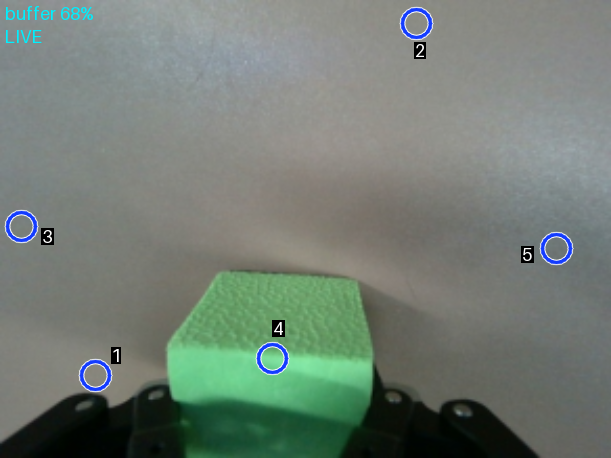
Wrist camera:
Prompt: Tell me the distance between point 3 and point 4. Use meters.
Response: 0.144 m

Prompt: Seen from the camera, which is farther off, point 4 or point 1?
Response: point 1

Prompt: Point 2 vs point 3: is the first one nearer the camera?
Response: yes

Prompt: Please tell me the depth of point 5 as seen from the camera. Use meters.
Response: 0.144 m

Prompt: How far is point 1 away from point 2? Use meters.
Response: 0.214 m

